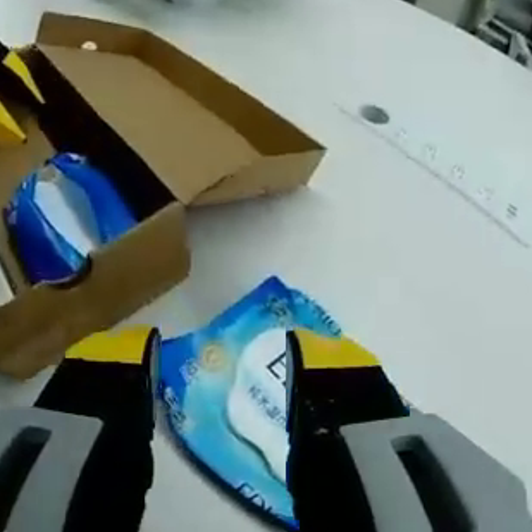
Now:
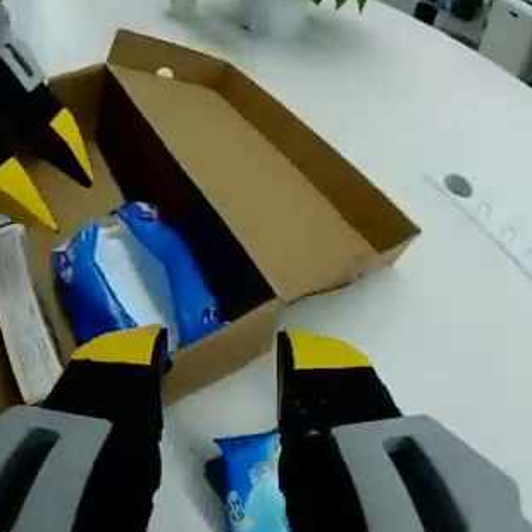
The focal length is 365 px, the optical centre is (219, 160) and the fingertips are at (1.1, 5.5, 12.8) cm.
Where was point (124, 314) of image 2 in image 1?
[59, 237]
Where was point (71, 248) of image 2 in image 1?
[15, 197]
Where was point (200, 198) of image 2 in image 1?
[120, 142]
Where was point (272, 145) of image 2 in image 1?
[188, 95]
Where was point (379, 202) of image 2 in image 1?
[281, 126]
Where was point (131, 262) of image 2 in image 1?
[64, 199]
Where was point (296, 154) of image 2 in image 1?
[207, 97]
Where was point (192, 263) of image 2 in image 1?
[116, 194]
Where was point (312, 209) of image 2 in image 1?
[220, 139]
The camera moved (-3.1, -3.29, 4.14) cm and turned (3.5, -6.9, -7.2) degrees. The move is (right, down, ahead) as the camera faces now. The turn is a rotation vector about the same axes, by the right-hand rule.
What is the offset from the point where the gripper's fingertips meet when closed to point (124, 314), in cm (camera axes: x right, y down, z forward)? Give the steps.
Match in image 1: (59, 237)
Lens distortion: too large to triangulate
Depth ≈ 18.3 cm
Right of the camera ≈ -5.2 cm
Down from the camera ≈ 8.5 cm
From the fingertips = (right, down, depth) - fingertips = (-5.2, 8.5, 18.3) - (1.1, 5.5, 12.8) = (-6.3, 3.0, 5.5) cm
Between the fingers? no
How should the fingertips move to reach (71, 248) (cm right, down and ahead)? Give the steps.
Match in image 1: (15, 197)
Lens distortion: too large to triangulate
Depth ≈ 22.4 cm
Right of the camera ≈ -9.9 cm
Down from the camera ≈ 5.9 cm
From the fingertips = (right, down, depth) - fingertips = (-9.9, 5.9, 22.4) - (1.1, 5.5, 12.8) = (-11.0, 0.4, 9.6) cm
Between the fingers? no
